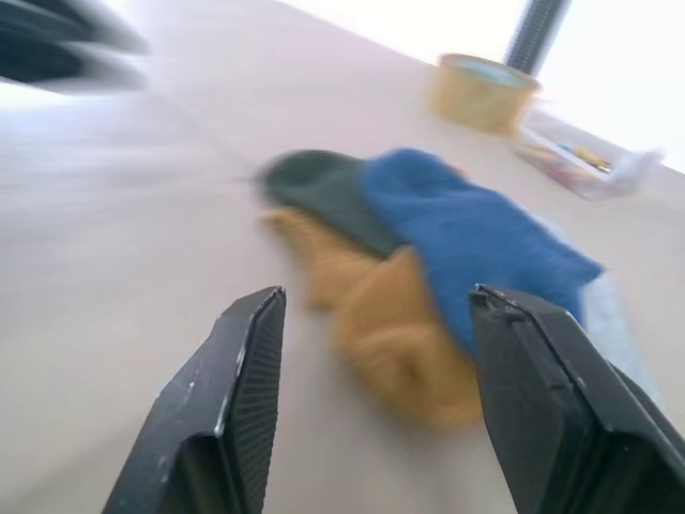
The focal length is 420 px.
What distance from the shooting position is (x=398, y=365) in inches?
6.50

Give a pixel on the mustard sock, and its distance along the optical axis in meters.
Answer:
(396,332), 0.174 meters

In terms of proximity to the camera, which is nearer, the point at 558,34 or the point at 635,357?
the point at 635,357

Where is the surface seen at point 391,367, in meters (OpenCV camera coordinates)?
(0.022, 0.043, 0.164)

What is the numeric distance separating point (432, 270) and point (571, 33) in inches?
25.04

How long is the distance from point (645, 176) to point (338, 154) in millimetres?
312

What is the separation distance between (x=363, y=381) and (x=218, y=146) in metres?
0.213

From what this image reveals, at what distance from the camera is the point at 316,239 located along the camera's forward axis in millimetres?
225

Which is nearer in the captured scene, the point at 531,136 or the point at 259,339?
the point at 259,339

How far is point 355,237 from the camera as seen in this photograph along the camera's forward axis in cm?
22.6

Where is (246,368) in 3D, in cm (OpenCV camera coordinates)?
(-1.4, 1.8, 6.7)

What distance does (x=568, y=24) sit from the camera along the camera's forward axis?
630 millimetres

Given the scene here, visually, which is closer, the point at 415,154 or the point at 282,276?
the point at 282,276

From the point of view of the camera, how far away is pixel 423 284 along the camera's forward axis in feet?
0.656

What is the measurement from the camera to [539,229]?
23.6cm

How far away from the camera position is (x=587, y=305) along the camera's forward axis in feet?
0.716

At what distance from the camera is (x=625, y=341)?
0.213 meters

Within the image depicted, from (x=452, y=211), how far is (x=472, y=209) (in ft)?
0.045
